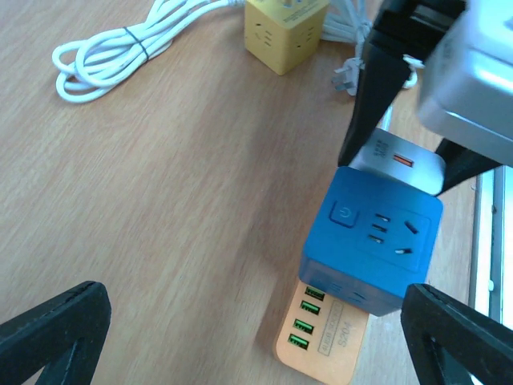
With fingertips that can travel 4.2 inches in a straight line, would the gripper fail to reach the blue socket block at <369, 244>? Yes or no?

no

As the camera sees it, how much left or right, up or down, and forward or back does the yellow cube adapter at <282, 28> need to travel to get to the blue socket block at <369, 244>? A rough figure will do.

1 inch right, then 7 inches down, then 5 inches back

